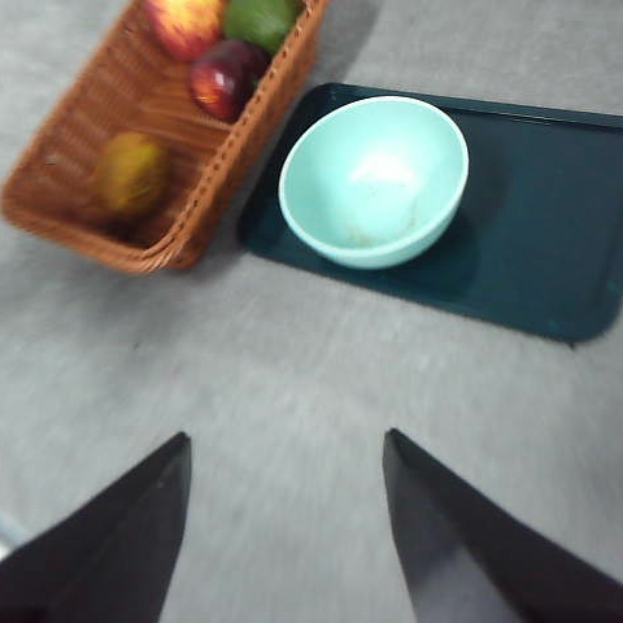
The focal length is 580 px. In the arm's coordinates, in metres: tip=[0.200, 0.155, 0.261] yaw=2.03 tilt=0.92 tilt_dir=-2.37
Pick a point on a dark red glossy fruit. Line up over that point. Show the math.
Dark red glossy fruit: pixel (225, 77)
Where the gripper would land: (447, 557)
Offset right in the picture ≈ -0.115 m
Offset up in the picture ≈ 0.334 m
Picture right, in the arm's axes = (cos(yaw), sin(yaw)) = (cos(2.03), sin(2.03)) = (-0.443, 0.896)
Picture up, in the arm's axes = (-sin(yaw), cos(yaw)) = (-0.896, -0.443)
Move = offset right · picture right + offset up · picture up = -0.115 · (-0.443, 0.896) + 0.334 · (-0.896, -0.443) = (-0.248, -0.251) m
Target = tip + move = (0.200, 0.155) + (-0.248, -0.251) = (-0.048, -0.096) m
Length of the move = √((-0.248)² + (-0.251)²) = 0.353 m
Lined up already (within 0.02 m)? 0.353 ≥ 0.02, so no
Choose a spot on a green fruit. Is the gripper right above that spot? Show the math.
Green fruit: pixel (264, 20)
Where the gripper would land: (447, 557)
Offset right in the picture ≈ -0.084 m
Offset up in the picture ≈ 0.387 m
Picture right, in the arm's axes = (cos(yaw), sin(yaw)) = (cos(2.03), sin(2.03)) = (-0.443, 0.896)
Picture up, in the arm's axes = (-sin(yaw), cos(yaw)) = (-0.896, -0.443)
Move = offset right · picture right + offset up · picture up = -0.084 · (-0.443, 0.896) + 0.387 · (-0.896, -0.443) = (-0.310, -0.247) m
Target = tip + move = (0.200, 0.155) + (-0.310, -0.247) = (-0.110, -0.092) m
Length of the move = √((-0.310)² + (-0.247)²) = 0.396 m
Lined up (within 0.02 m)? 0.396 ≥ 0.02, so no
